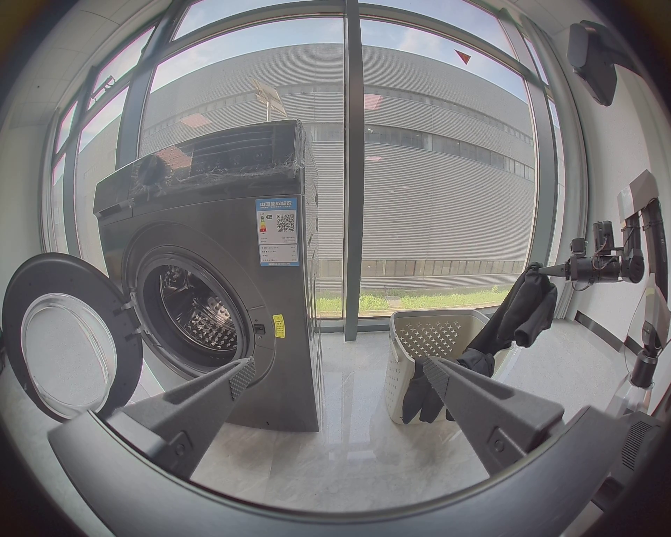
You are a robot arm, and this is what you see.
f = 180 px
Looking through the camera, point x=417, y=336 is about 24.0 in away.
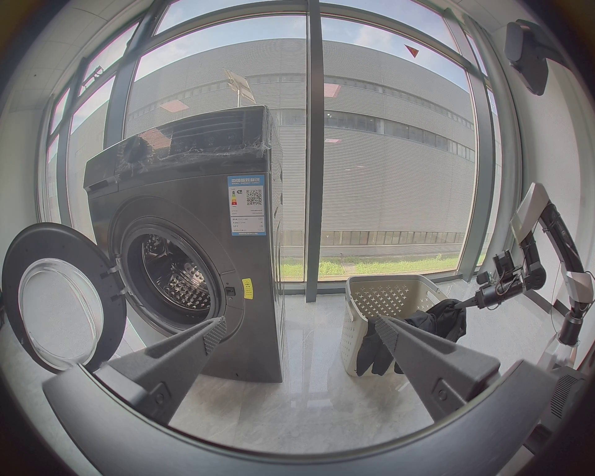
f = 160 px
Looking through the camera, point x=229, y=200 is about 10.9 in away.
